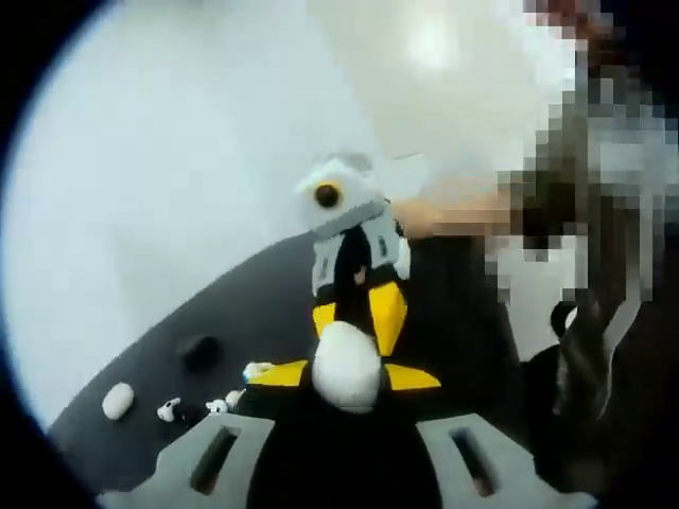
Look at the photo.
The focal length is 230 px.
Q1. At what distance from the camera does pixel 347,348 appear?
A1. 11.6 cm

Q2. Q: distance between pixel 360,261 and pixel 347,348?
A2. 12.6 cm

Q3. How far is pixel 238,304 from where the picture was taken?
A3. 33.6 cm

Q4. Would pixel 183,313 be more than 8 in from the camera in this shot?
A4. yes

